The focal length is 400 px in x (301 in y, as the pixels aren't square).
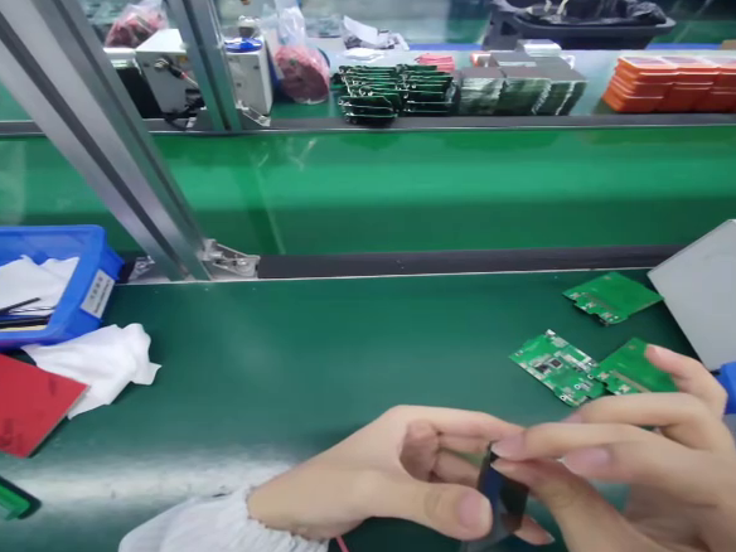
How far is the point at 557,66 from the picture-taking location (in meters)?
0.645

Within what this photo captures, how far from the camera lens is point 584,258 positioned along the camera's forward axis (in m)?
0.429

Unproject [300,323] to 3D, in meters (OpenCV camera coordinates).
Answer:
(-0.060, 0.056, 0.357)

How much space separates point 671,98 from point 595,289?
51.3 cm

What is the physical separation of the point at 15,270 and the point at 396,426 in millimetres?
394

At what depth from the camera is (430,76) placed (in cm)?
62.8

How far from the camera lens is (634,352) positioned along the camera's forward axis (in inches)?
13.79

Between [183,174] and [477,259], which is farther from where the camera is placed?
[183,174]

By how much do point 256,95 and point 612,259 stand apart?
1.796 ft

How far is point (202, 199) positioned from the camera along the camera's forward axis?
2.441ft

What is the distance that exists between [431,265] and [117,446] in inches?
12.90

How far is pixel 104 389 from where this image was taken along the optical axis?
301mm

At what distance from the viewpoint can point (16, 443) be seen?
0.280 m

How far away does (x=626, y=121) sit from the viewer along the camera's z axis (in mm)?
666

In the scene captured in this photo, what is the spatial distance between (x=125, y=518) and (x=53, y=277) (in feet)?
0.881

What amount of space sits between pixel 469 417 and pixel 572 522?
2.77 inches

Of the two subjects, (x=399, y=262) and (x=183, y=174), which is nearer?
(x=399, y=262)

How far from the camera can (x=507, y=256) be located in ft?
1.413

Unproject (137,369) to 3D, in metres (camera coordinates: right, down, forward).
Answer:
(-0.179, 0.097, 0.306)

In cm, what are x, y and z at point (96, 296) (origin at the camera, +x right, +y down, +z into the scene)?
(-23.8, 2.5, 34.8)
